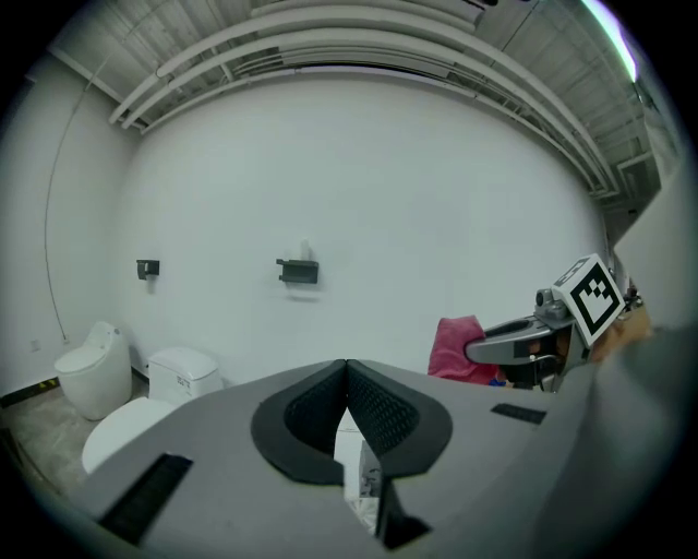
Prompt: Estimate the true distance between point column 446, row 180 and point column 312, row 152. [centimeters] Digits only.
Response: 71.5

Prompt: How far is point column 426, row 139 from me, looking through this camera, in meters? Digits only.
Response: 0.706

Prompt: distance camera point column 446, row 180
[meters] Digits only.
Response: 0.715

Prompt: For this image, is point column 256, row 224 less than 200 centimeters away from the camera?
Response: Yes.

